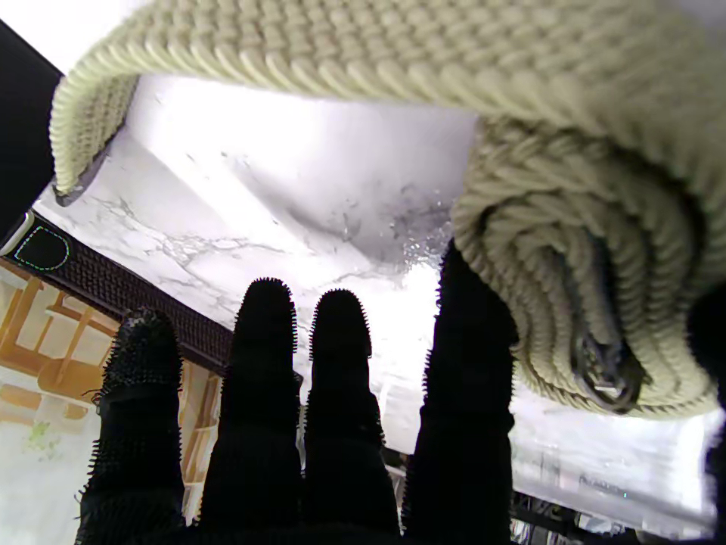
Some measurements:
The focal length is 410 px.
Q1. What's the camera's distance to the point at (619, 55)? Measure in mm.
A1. 59 millimetres

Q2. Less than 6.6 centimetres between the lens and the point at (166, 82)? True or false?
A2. false

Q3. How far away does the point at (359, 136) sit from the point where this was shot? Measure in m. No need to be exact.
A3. 0.11 metres

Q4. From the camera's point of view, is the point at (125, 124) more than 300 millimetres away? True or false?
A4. false

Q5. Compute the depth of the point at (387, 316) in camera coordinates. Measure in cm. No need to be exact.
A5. 23 centimetres

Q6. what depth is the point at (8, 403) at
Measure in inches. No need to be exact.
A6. 20 inches

